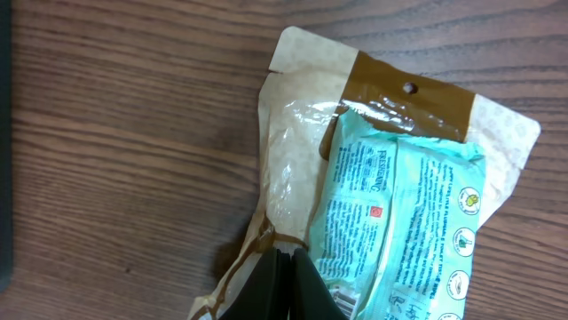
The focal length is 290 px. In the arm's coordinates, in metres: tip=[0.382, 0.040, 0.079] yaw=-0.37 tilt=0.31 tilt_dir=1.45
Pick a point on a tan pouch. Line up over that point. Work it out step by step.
Tan pouch: at (293, 152)
Spot straight below the gripper: (290, 211)
Offset right in the image ≈ 0.000 m
Offset up in the image ≈ 0.029 m
Image right, in the arm's axes = (cos(yaw), sin(yaw)) = (cos(-0.37), sin(-0.37)) = (0.932, -0.362)
Image up, in the arm's axes = (-sin(yaw), cos(yaw)) = (0.362, 0.932)
Move = offset right · image right + offset up · image up = 0.000 · (0.932, -0.362) + 0.029 · (0.362, 0.932) = (0.010, 0.027) m
Target = tip + move = (0.382, 0.040) + (0.010, 0.027) = (0.392, 0.067) m
Distance to move = √(0.010² + 0.027²) = 0.029 m
Lined up before moving (within 0.02 m)? 0.029 ≥ 0.02, so no
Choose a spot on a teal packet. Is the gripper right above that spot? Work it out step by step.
Teal packet: at (400, 221)
Spot straight below the gripper: (290, 211)
Offset right in the image ≈ 0.051 m
Offset up in the image ≈ 0.001 m
Image right, in the arm's axes = (cos(yaw), sin(yaw)) = (cos(-0.37), sin(-0.37)) = (0.932, -0.362)
Image up, in the arm's axes = (-sin(yaw), cos(yaw)) = (0.362, 0.932)
Move = offset right · image right + offset up · image up = 0.051 · (0.932, -0.362) + 0.001 · (0.362, 0.932) = (0.048, -0.018) m
Target = tip + move = (0.382, 0.040) + (0.048, -0.018) = (0.430, 0.022) m
Distance to move = √(0.048² + (-0.018)²) = 0.051 m
Lined up (within 0.02 m)? 0.051 ≥ 0.02, so no
